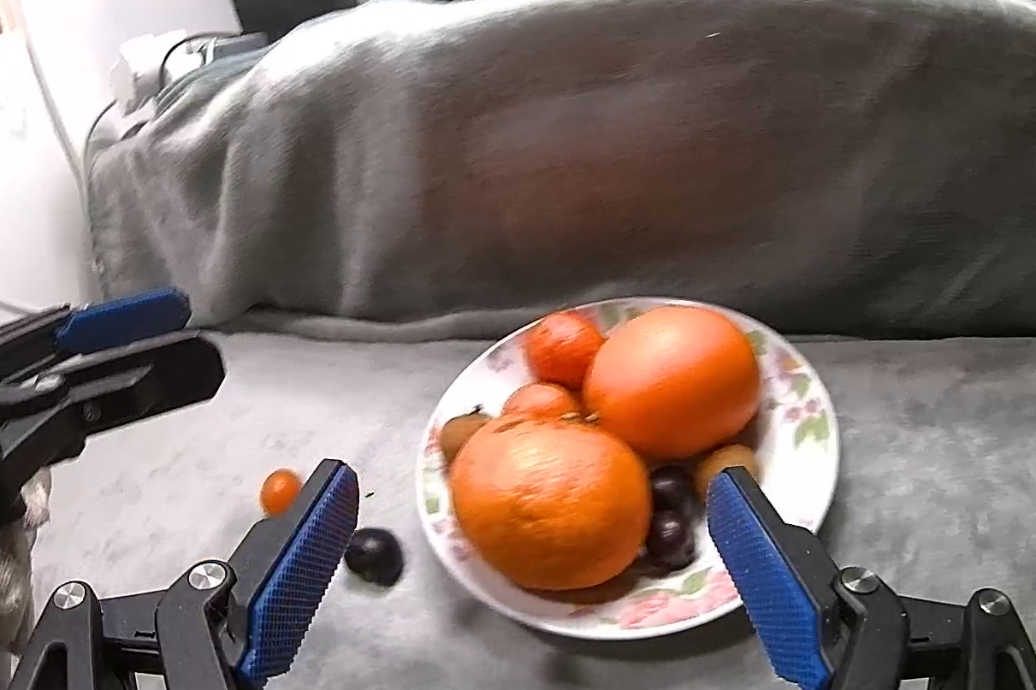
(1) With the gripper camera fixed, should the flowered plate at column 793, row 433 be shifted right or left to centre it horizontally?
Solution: left
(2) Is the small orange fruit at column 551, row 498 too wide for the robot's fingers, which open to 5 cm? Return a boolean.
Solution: true
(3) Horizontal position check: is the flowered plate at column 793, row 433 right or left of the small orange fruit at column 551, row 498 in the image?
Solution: right
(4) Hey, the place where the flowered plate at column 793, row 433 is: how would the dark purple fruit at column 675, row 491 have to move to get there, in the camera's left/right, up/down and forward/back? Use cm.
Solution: right: 5.3 cm; up: 2.0 cm; forward: 0.4 cm
